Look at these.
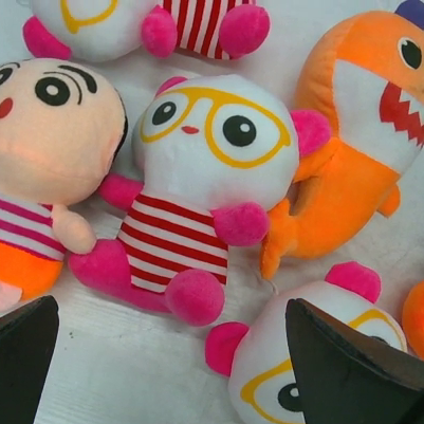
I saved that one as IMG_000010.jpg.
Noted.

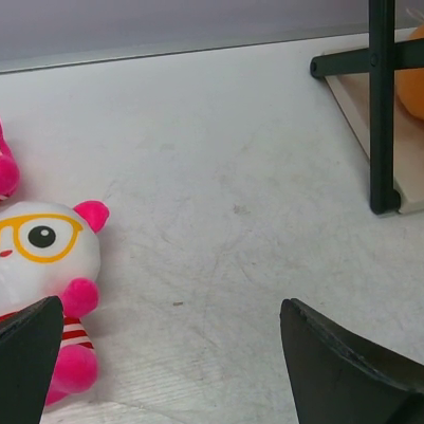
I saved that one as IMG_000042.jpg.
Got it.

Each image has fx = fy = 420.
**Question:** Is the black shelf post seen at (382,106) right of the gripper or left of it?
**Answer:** Right

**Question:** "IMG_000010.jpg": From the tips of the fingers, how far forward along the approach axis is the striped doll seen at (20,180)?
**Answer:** 119 millimeters

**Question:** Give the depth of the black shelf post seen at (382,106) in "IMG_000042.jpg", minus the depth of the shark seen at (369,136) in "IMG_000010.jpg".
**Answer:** 119 millimeters

